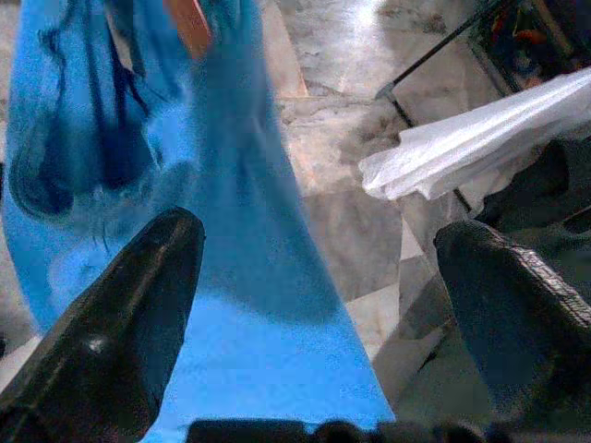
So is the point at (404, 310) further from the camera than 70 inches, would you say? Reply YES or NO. NO.
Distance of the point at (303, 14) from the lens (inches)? 45.9
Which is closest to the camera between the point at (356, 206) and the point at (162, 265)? point at (162, 265)
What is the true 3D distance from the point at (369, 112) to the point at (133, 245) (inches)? 46.8
